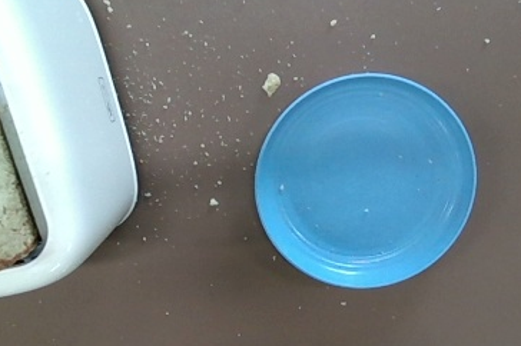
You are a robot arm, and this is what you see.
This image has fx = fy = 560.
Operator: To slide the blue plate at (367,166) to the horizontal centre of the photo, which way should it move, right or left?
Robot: left
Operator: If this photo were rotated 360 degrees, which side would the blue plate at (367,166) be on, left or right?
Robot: right
